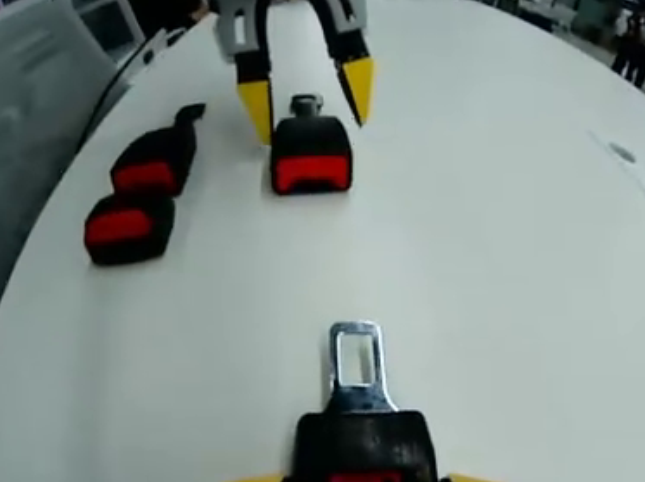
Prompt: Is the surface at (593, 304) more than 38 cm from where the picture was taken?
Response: no

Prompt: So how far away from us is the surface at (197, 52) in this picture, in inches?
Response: 20.1

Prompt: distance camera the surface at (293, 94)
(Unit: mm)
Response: 353

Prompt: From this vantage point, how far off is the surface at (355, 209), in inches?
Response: 8.8

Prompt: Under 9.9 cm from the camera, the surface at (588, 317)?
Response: no

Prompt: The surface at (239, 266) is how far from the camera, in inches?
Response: 7.5

